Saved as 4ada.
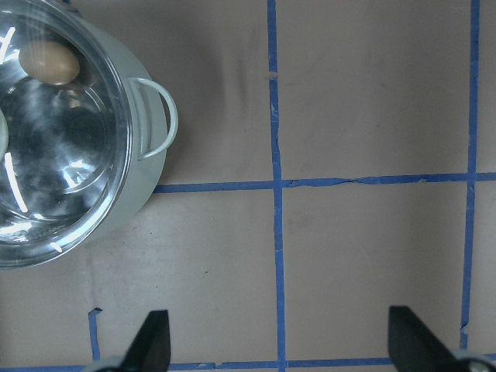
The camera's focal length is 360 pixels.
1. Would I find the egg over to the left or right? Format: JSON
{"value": "left"}
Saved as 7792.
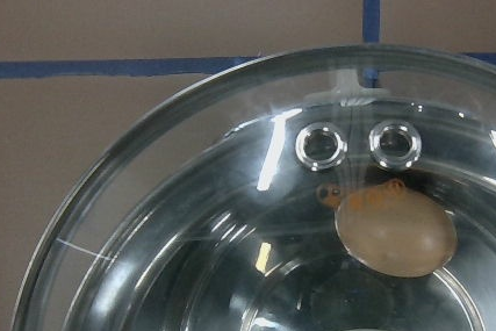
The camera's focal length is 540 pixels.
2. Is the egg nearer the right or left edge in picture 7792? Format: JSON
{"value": "right"}
